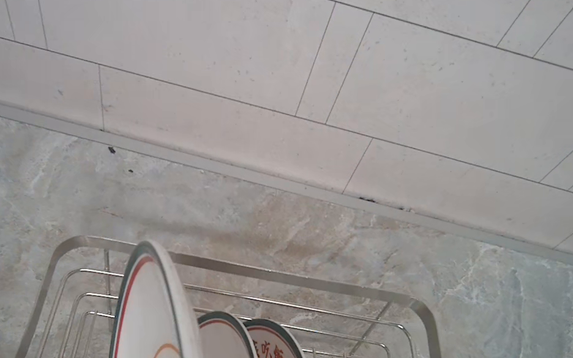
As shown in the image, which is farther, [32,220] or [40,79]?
[40,79]

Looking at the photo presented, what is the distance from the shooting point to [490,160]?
1.810ft

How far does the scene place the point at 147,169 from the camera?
1.623 feet

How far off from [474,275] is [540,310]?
85mm

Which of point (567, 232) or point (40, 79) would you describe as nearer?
point (40, 79)

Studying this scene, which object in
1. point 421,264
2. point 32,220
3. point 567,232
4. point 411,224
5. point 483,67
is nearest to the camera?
point 32,220

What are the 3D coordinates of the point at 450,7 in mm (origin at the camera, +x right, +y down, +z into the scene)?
(141, -136, 438)

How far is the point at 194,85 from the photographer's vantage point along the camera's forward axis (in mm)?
492

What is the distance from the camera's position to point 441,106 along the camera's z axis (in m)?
0.506

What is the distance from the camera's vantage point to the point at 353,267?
0.491 m

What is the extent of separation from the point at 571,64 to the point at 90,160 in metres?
0.506

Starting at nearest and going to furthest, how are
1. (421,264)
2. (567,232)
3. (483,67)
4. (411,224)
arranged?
(483,67)
(421,264)
(411,224)
(567,232)

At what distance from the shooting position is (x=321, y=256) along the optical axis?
0.488 m

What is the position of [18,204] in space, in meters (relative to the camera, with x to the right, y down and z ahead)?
(-0.292, 0.024, 0.413)

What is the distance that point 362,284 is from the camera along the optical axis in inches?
18.88

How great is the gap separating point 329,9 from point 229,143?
18.4 centimetres

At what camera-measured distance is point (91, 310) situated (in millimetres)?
367

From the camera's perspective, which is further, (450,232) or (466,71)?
(450,232)

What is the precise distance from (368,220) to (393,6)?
22.2cm

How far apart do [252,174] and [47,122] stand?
0.860 ft

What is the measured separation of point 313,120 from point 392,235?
0.166 meters

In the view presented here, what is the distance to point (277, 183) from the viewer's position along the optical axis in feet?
1.782

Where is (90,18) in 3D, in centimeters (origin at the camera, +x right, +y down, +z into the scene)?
(-20.6, -15.2, 44.3)
